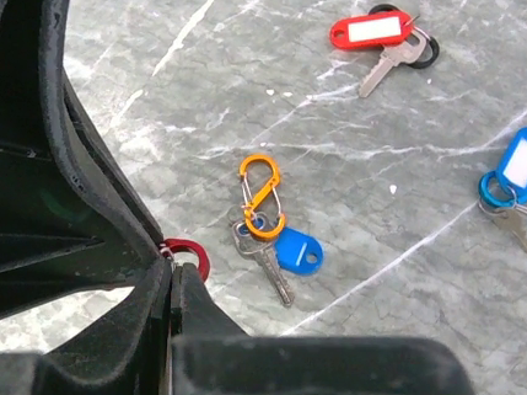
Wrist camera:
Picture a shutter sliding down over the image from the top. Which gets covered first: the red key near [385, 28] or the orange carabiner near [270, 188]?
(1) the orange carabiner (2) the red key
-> (2) the red key
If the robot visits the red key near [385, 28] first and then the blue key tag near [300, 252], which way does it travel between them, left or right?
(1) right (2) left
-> (2) left
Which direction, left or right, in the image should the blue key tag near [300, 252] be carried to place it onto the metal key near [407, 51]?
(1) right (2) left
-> (1) right
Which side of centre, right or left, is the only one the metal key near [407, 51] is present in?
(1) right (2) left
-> (1) right
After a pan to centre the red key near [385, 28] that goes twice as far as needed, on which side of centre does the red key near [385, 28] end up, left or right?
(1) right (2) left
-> (2) left
